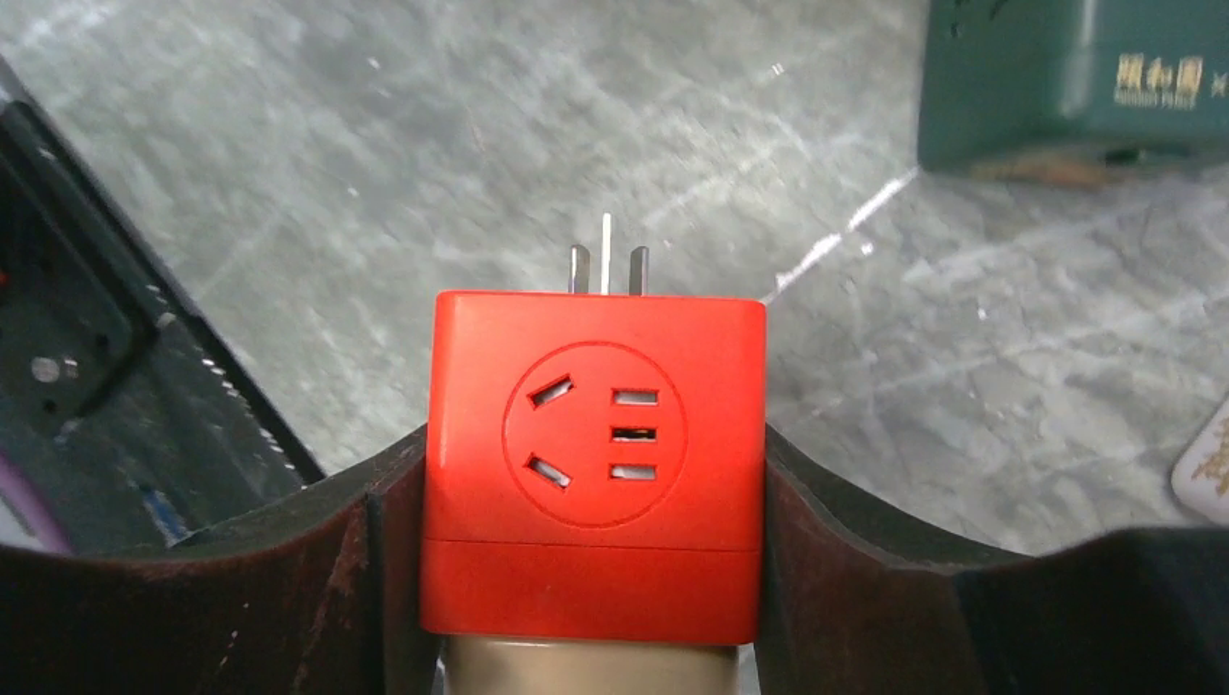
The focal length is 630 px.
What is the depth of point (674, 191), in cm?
19.5
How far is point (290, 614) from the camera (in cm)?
6.7
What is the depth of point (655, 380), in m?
0.110
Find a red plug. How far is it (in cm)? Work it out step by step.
Location: (594, 507)
Edge pixels: (588, 639), (602, 294)
Size in pixels = sqrt((602 - 588)^2 + (639 - 294)^2) = 345 px
Actual size: about 5.9 cm
Depth = focal length * actual size / size in pixels = 630 * 5.9 / 345 = 10.8 cm
